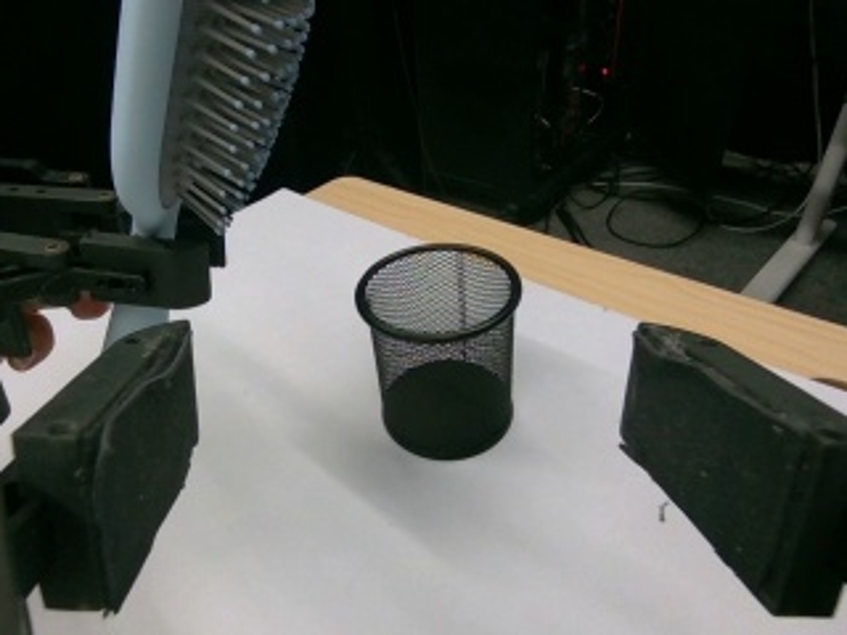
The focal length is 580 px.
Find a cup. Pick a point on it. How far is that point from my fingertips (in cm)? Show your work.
Where the fingertips would meet: pixel (404, 350), depth ≈ 11.2 cm
Cup: pixel (440, 289), depth ≈ 36.1 cm
Ahead = object depth − fingertip depth = 36.1 − 11.2 = 24.9 cm
Right of the fingertips ≈ 4.2 cm
Down from the fingertips ≈ -2.3 cm
Distance = √(ahead² + right² + down²) = √(24.9² + 4.2² + (-2.3)²) = 25.4 cm
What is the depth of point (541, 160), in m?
1.758
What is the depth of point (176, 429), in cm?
8.6
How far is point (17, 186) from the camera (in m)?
0.214
